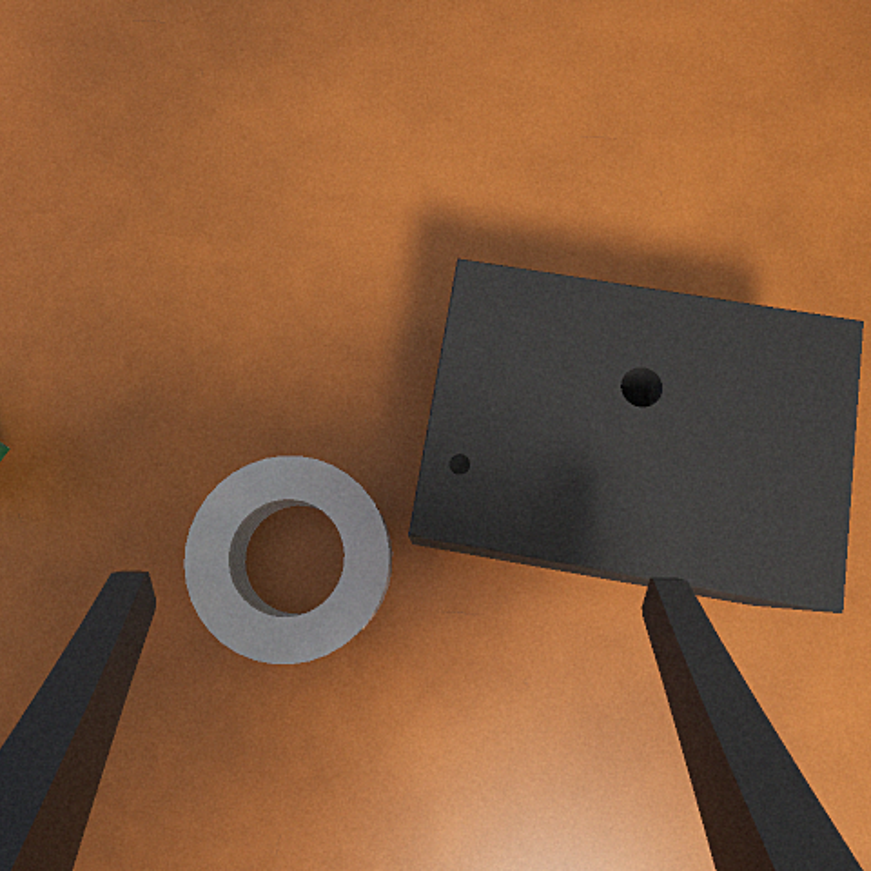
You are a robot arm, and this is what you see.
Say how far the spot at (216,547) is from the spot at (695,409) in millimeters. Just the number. 130
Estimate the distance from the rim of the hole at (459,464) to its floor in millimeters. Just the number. 4
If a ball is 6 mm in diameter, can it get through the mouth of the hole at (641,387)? yes
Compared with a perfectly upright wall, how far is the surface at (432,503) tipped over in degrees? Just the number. 90
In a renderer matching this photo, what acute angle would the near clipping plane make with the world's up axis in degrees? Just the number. 79
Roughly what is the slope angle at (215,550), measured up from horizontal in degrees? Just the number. 0
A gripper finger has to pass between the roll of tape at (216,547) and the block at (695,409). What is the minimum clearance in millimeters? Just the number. 6
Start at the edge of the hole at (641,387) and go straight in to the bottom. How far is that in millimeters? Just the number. 18
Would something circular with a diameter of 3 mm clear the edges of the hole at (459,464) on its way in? yes
